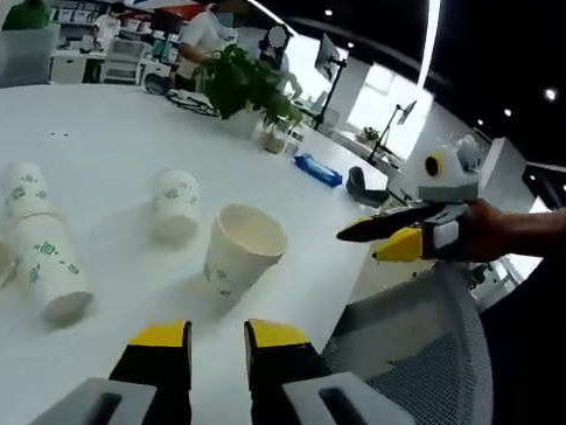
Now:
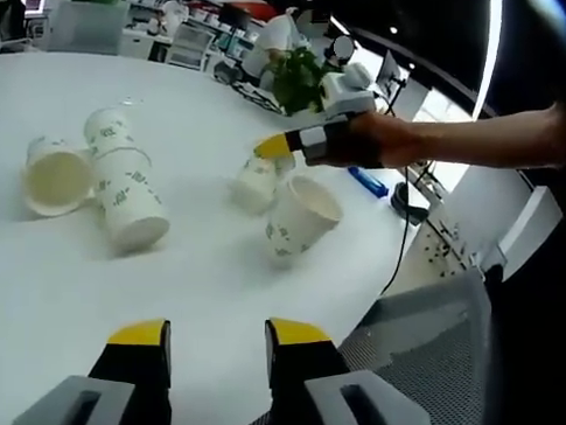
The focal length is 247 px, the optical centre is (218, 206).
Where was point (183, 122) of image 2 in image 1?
[110, 150]
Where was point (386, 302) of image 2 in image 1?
[357, 307]
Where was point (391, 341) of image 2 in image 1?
[367, 351]
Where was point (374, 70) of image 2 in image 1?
[311, 55]
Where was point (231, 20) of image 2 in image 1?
[164, 26]
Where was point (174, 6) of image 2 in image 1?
[107, 20]
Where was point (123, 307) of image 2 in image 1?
[68, 384]
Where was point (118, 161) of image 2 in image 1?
[29, 231]
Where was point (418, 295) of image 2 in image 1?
[390, 297]
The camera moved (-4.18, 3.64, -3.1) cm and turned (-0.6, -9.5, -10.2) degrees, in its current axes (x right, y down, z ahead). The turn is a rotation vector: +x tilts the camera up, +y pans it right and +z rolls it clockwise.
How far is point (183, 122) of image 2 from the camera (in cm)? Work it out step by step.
In image 1: (110, 150)
Lens distortion: too large to triangulate
Depth by eye ≈ 52.4 cm
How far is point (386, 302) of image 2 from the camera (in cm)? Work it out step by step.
In image 1: (357, 307)
Lens distortion: too large to triangulate
Depth by eye ≈ 30.3 cm
